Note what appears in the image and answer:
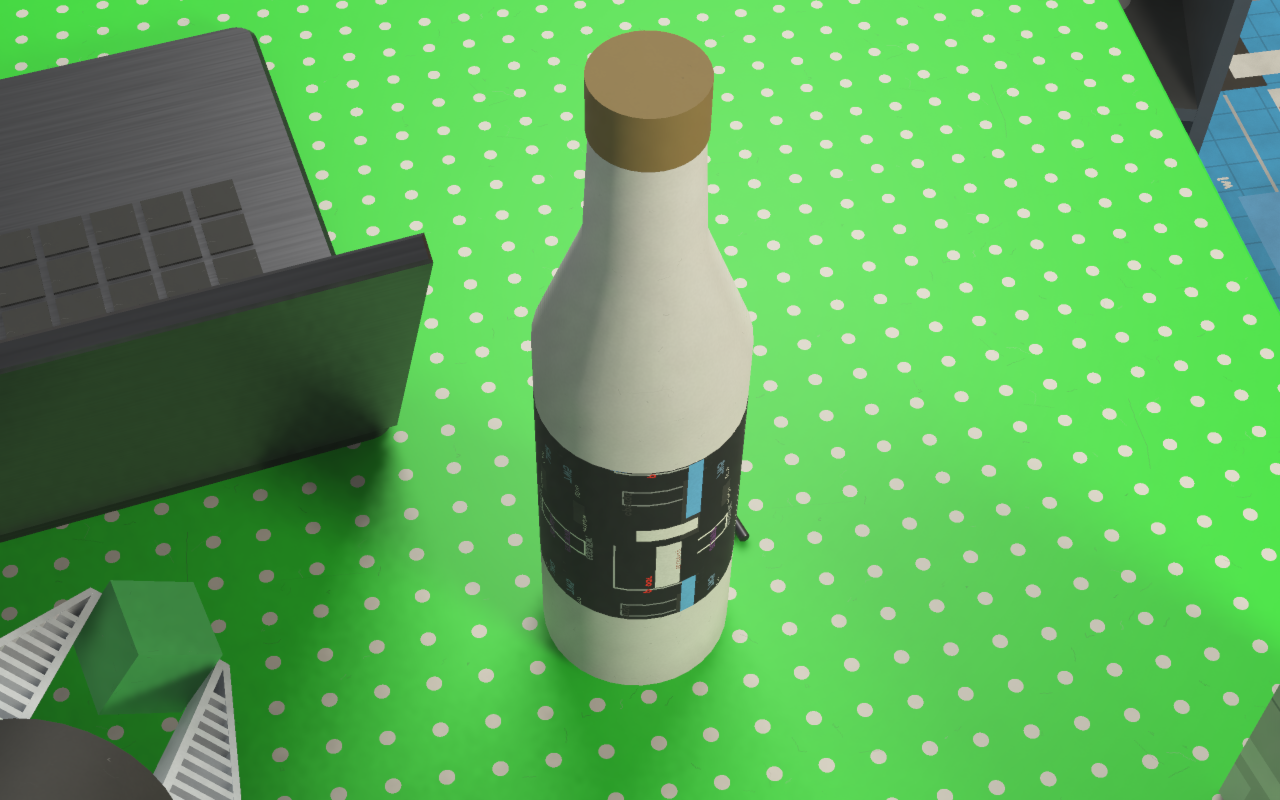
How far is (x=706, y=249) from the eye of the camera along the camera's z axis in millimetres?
474

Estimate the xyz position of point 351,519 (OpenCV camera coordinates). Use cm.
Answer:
(-9.7, 4.0, 63.5)

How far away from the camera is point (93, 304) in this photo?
2.213ft

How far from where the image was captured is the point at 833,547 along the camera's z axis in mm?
631

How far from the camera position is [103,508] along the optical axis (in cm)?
63.0

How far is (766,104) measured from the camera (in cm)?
76.3

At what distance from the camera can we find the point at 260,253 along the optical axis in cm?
69.2

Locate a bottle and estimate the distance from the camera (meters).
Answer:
(641, 380), 0.482 meters

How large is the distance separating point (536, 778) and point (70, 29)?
397 mm

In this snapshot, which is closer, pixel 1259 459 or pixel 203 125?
pixel 1259 459

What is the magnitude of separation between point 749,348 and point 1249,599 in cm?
22.3

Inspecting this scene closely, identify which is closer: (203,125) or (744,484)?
(744,484)

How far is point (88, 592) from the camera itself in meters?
0.489

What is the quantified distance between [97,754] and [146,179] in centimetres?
34.2

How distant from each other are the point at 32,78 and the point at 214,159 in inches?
3.53

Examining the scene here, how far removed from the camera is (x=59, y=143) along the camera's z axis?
726mm

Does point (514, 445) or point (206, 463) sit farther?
point (514, 445)

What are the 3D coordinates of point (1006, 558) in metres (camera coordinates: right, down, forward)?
(0.122, 0.053, 0.629)
